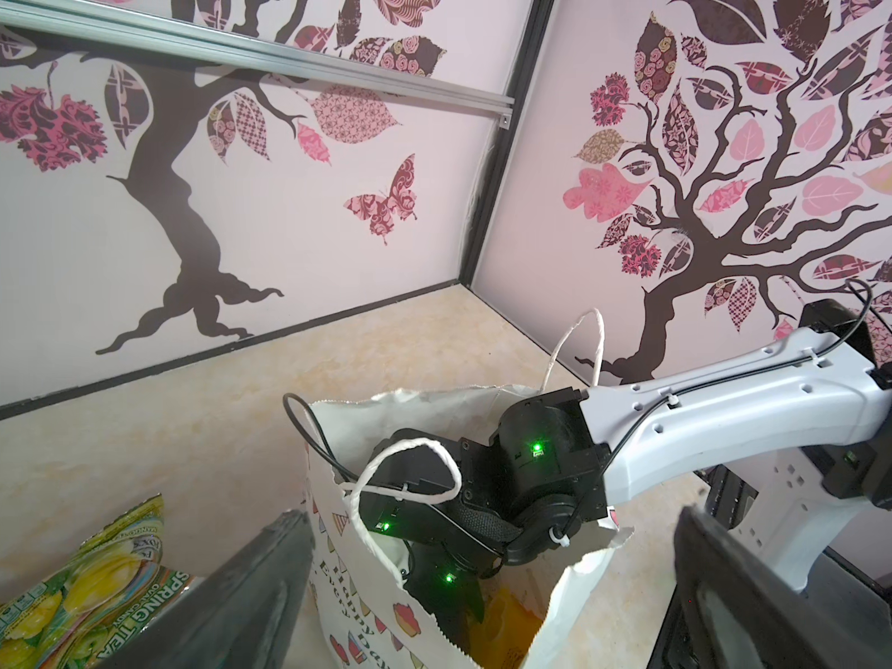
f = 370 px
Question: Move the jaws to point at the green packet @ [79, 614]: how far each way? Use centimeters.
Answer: You'd go 32.3 cm to the left and 24.3 cm down.

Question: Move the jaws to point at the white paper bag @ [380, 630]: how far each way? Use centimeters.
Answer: You'd go 6.7 cm to the left and 18.3 cm down.

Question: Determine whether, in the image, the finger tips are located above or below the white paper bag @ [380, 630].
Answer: The finger tips appear above the white paper bag @ [380, 630] in the image.

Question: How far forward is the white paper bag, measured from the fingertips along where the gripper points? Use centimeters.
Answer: 6.8 cm along the approach axis.

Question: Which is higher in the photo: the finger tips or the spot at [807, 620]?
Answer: The finger tips are higher in the photo.

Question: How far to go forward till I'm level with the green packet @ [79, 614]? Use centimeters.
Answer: Estimated 11.0 cm.

